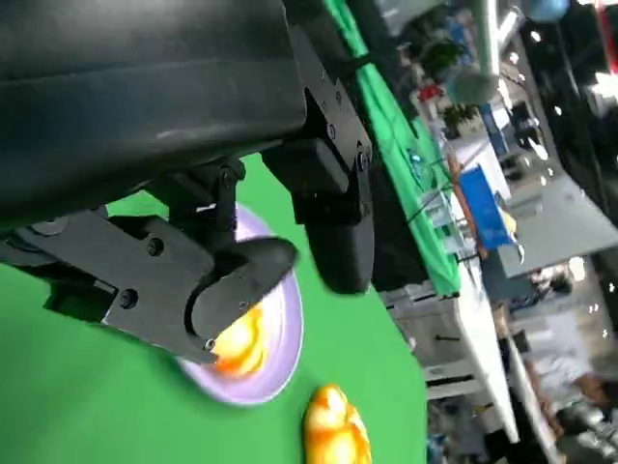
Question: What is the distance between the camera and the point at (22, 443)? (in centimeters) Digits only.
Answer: 20.1

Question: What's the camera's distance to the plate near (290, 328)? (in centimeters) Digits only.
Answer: 42.6

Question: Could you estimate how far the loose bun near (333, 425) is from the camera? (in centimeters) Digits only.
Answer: 39.1

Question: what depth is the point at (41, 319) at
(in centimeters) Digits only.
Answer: 22.9

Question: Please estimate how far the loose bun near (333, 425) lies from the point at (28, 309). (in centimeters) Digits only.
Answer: 29.6

